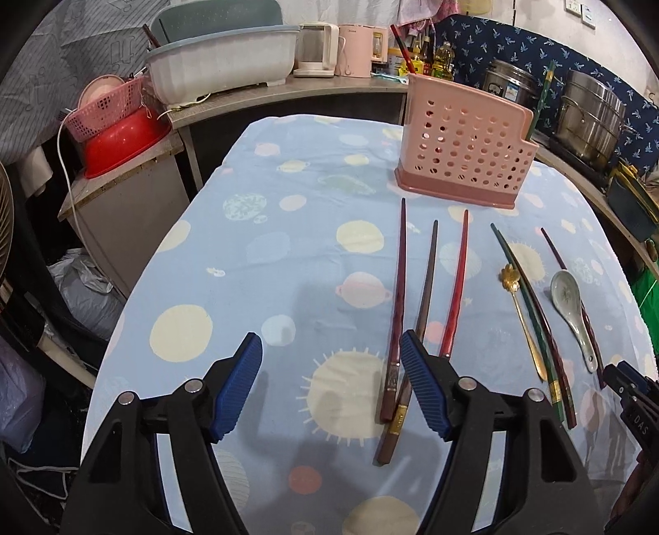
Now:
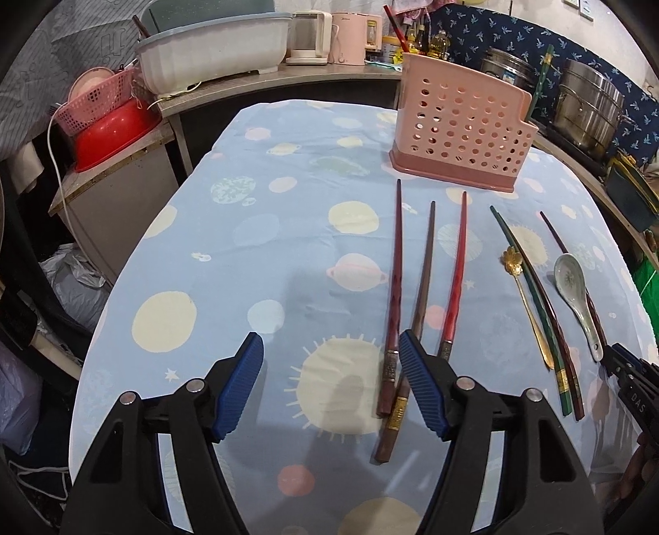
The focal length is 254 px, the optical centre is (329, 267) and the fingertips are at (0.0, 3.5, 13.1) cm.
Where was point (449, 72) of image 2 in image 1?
[452, 94]
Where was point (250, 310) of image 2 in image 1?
[263, 324]
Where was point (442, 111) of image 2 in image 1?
[446, 132]
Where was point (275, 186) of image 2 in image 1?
[286, 204]
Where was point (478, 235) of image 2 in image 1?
[478, 253]
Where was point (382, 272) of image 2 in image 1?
[386, 290]
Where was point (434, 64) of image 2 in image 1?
[438, 86]
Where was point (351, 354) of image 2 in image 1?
[356, 366]
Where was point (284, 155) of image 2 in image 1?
[293, 172]
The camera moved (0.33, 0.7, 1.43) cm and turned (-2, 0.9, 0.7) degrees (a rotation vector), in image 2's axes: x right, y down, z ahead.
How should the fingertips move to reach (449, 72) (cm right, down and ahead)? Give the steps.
Match in image 1: (452, 94)
Lens distortion: too large to triangulate
Estimated depth ≈ 18.0 cm
Right of the camera ≈ 12.2 cm
Down from the camera ≈ -19.9 cm
From the fingertips = (right, down, depth) − fingertips = (12.2, -19.9, 18.0) − (0.0, 3.5, 13.1) = (12.2, -23.4, 4.9) cm
Between the fingers? no
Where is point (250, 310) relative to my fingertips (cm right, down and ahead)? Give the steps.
Match in image 1: (263, 324)
Lens distortion: too large to triangulate
Estimated depth ≈ 16.6 cm
Right of the camera ≈ -5.4 cm
Down from the camera ≈ 2.9 cm
From the fingertips = (right, down, depth) − fingertips = (-5.4, 2.9, 16.6) − (0.0, 3.5, 13.1) = (-5.4, -0.6, 3.5) cm
Between the fingers? no
